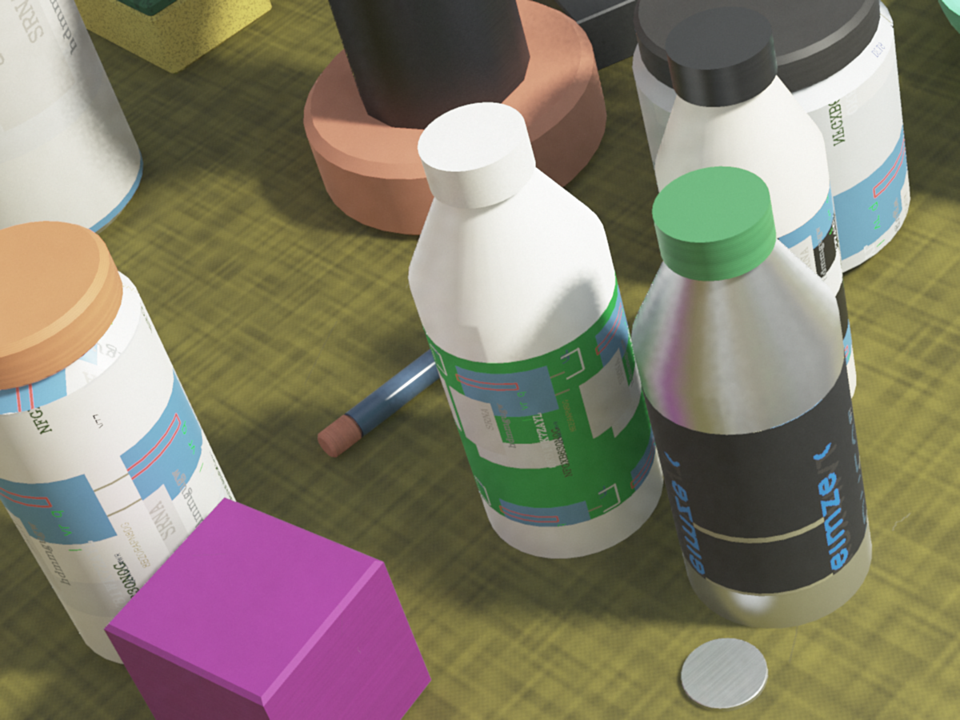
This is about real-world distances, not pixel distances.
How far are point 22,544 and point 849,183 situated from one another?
30.5cm

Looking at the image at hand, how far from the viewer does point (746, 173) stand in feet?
1.601

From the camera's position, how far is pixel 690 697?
0.541 m

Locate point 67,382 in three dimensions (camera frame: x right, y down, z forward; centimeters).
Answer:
(-11.2, 0.6, 51.8)

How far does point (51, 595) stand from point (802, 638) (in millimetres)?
249

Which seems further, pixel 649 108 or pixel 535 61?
pixel 535 61

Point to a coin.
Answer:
[724, 674]

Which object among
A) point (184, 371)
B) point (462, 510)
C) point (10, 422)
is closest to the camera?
point (10, 422)

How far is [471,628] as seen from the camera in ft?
1.905

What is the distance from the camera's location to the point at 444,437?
25.35 inches

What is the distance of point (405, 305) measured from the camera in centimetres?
69.9

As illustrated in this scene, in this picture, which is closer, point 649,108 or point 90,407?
point 90,407

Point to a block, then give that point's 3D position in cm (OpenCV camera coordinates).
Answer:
(268, 628), at (-5.8, 7.3, 52.2)

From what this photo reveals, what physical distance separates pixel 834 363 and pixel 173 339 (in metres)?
0.299

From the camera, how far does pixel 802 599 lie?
0.546 m

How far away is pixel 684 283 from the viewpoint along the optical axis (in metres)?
0.488

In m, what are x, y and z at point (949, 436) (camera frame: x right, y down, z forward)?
(0.146, 0.024, 0.592)

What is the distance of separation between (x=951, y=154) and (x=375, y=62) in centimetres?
21.2

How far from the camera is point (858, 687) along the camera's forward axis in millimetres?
533
